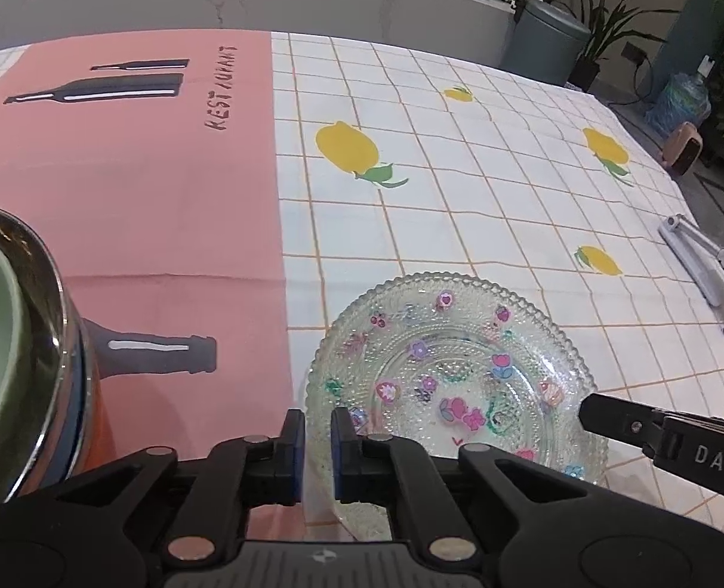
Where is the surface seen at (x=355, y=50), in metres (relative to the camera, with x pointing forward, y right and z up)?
(0.447, -0.002, 0.273)

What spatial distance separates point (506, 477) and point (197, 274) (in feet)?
0.622

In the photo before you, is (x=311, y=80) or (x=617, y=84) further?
(x=617, y=84)

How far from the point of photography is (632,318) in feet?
0.971

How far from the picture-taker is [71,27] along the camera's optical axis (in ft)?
3.394

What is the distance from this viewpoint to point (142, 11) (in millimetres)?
1081

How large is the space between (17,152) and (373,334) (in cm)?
29.2

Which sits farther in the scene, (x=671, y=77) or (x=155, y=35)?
(x=671, y=77)

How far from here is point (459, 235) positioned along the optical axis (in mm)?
293

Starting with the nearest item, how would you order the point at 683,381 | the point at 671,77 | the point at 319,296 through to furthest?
1. the point at 319,296
2. the point at 683,381
3. the point at 671,77

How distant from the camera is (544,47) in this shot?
1.221m

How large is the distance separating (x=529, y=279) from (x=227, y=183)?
207mm

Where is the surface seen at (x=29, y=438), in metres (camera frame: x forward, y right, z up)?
(0.081, -0.079, -0.034)

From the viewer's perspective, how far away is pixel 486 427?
0.656 feet

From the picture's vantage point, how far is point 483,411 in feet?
0.667

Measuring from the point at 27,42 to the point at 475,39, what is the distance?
1.572 metres

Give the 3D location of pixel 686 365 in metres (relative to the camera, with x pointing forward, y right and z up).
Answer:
(0.285, 0.263, -0.053)

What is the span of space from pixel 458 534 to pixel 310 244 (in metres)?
0.209

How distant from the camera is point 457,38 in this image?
4.507ft

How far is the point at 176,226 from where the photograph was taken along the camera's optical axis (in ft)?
0.785

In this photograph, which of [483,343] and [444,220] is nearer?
[483,343]

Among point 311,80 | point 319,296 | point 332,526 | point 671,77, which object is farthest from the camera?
point 671,77

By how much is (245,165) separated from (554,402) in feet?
0.781
